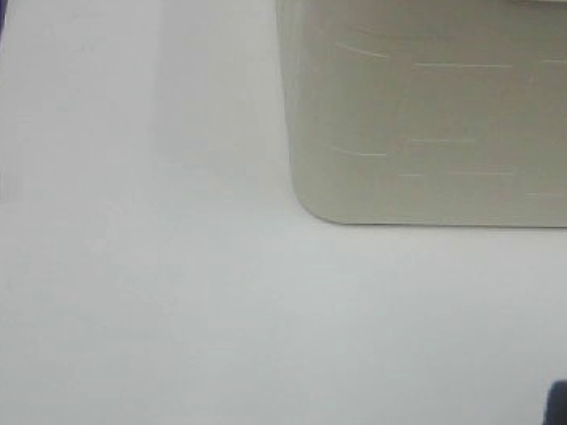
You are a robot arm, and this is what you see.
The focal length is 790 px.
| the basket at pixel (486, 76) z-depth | 369 millimetres. |
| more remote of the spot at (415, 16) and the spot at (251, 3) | The spot at (251, 3). |
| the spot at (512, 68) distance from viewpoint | 366 millimetres. |
